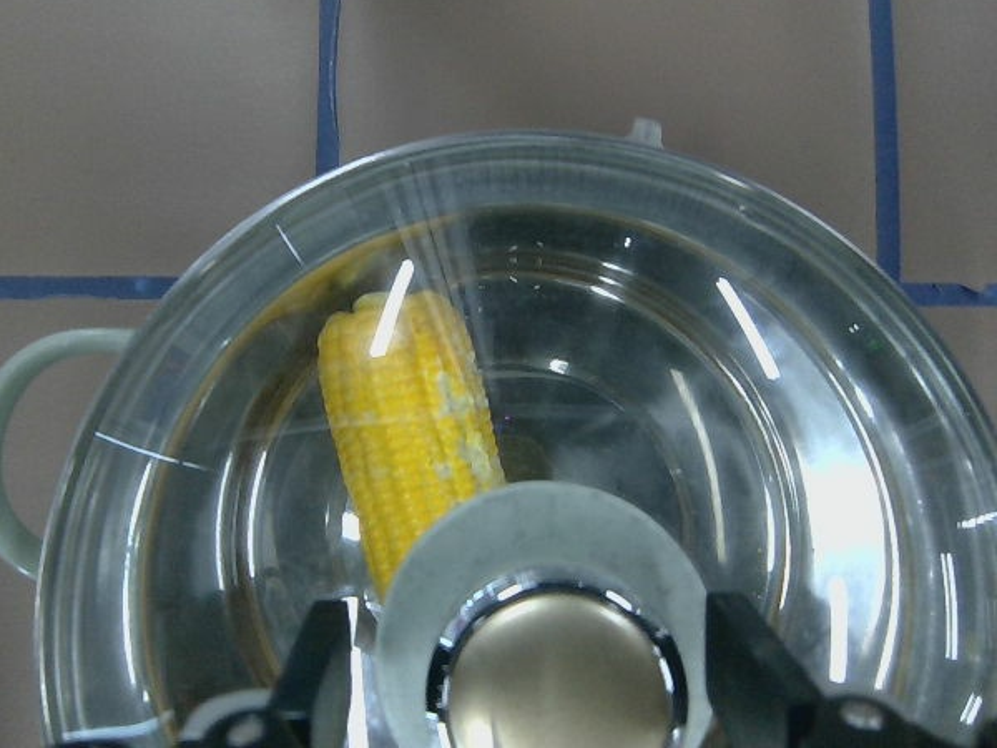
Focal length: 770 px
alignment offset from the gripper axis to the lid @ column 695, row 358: right: 7 cm, then up: 4 cm
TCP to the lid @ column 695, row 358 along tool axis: 11 cm
